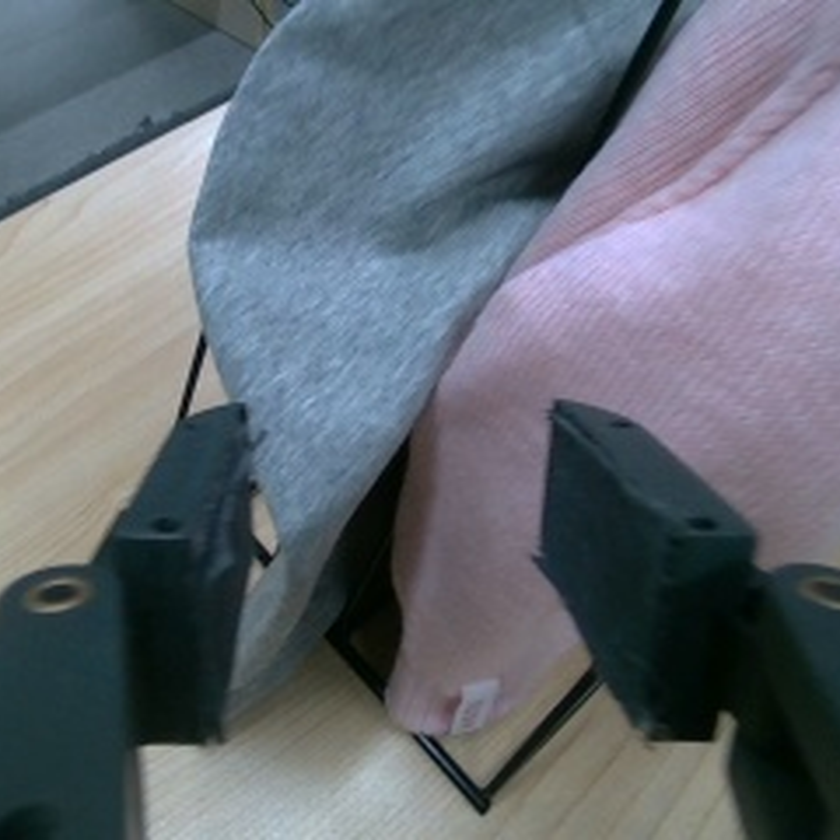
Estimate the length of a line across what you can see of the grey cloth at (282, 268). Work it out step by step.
True size ≈ 5.7 cm
Endpoints: (194, 220), (446, 358)
Size in pixels = √((446 − 194)² + (358 − 220)²) = 287 px
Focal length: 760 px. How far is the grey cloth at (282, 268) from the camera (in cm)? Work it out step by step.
Depth = focal length × true size ÷ size in pixels = 760 × 5.7 ÷ 287 = 15.1 cm
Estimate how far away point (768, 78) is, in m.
0.115
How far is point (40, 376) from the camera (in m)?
0.312
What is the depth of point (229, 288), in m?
0.149
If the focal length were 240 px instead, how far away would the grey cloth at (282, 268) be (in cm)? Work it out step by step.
Depth = focal length × true size ÷ size in pixels = 240 × 5.7 ÷ 287 = 4.8 cm
